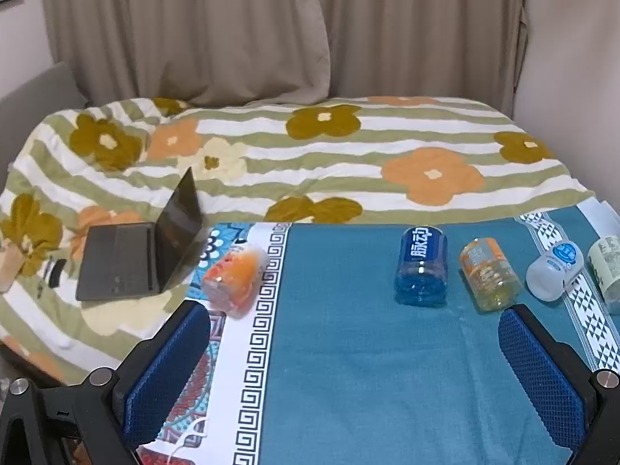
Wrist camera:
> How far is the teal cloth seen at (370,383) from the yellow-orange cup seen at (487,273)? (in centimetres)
Around 18.6 cm.
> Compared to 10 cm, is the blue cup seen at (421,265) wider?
No.
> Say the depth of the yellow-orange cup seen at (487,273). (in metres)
Around 0.383 m.
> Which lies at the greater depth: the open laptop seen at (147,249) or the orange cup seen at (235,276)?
The open laptop.
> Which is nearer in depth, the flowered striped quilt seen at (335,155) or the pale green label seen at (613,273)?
The pale green label.
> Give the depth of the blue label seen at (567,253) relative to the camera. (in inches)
Around 15.4 in.
